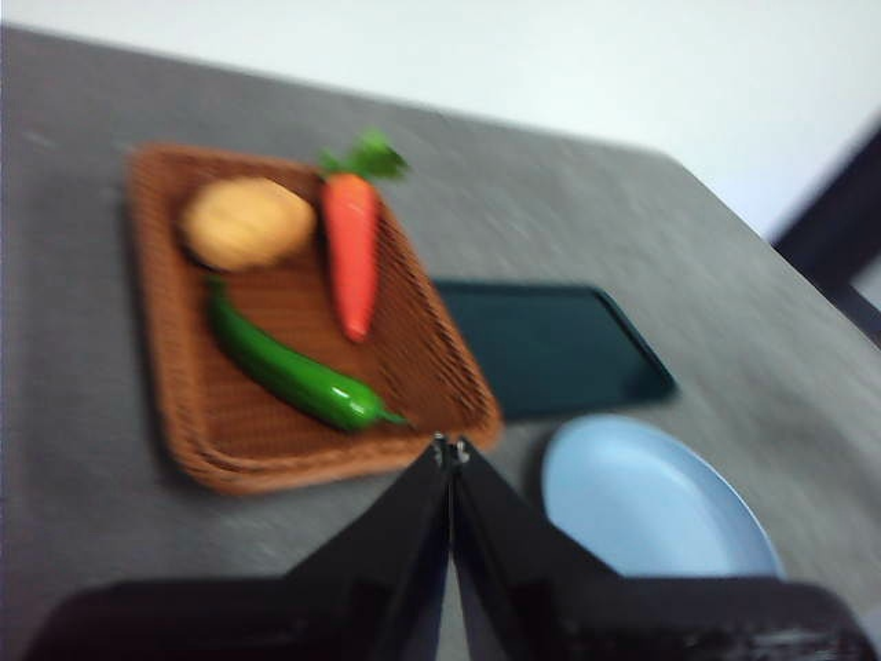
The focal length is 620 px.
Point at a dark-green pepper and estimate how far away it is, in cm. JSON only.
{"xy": [291, 372], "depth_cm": 38.4}
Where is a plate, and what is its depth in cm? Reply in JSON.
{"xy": [647, 501], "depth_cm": 49.4}
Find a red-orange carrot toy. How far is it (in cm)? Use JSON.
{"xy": [351, 252], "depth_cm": 47.6}
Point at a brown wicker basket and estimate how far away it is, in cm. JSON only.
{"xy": [172, 400], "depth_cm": 31.0}
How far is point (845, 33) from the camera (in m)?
1.110
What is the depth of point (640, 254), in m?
0.821
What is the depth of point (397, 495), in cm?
10.2
